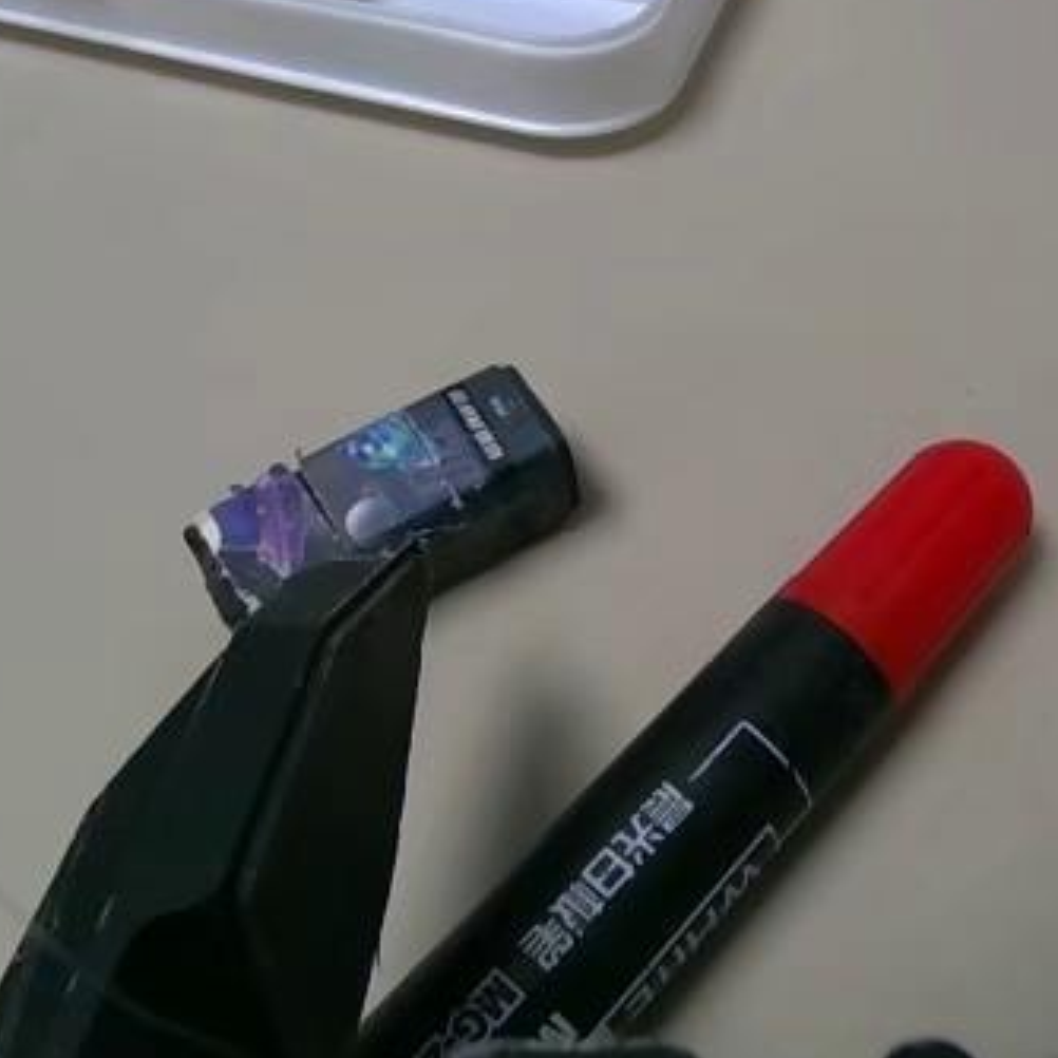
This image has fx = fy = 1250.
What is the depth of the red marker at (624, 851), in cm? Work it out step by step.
Actual size ~ 1.8 cm
Endpoints: (575, 804), (715, 938)
Apparent size = sqrt((715 - 575)**2 + (938 - 804)**2) = 194 px
Depth = focal length * actual size / apparent size = 1250 * 1.8 / 194 = 11.6 cm
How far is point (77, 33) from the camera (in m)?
0.19
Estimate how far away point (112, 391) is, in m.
0.16
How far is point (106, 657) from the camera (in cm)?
14.0
